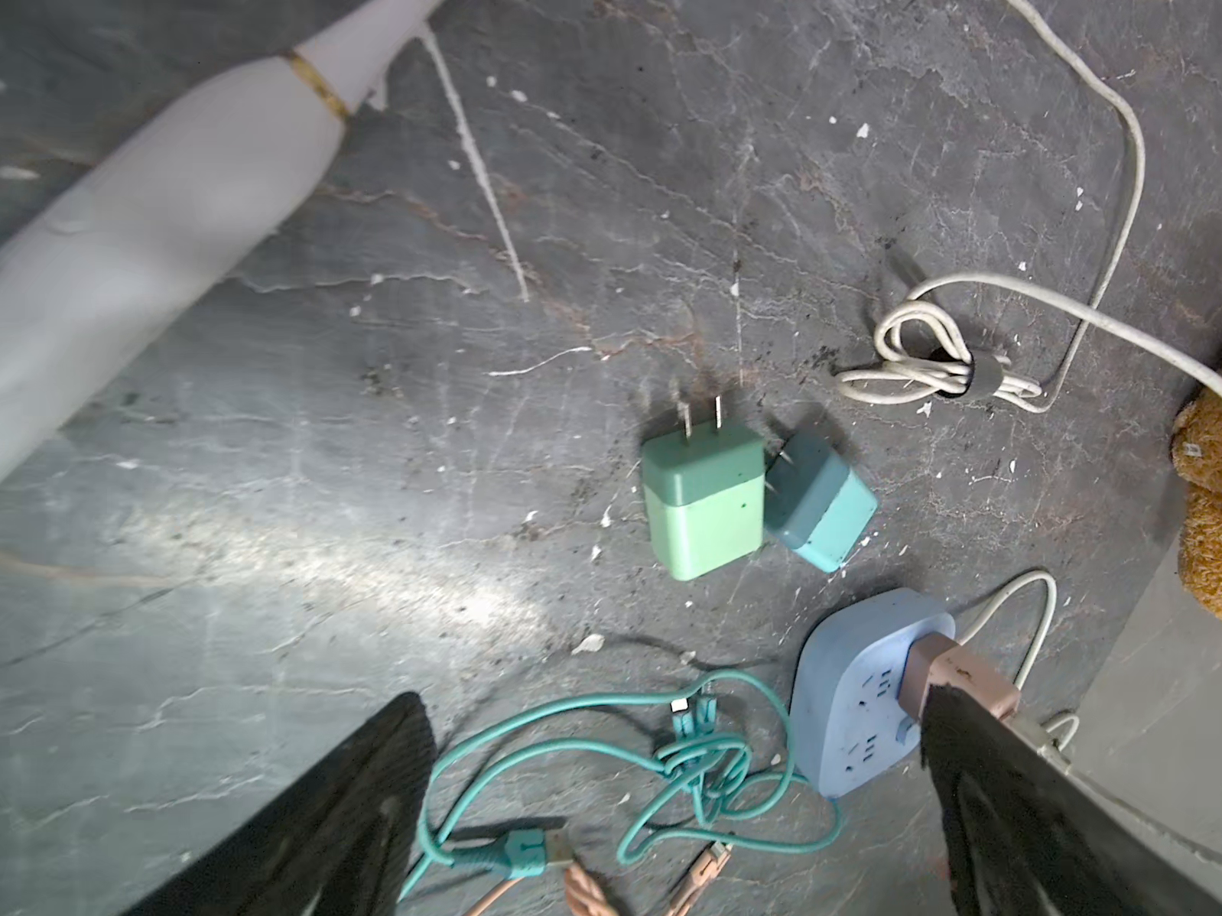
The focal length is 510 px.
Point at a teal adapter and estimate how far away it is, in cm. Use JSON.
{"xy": [823, 509], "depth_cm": 20.9}
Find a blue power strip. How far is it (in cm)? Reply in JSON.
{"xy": [847, 714], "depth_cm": 26.0}
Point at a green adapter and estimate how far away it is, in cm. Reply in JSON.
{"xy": [702, 501], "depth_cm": 17.8}
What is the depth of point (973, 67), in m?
0.216
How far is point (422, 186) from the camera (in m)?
0.135
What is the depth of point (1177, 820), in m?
0.515
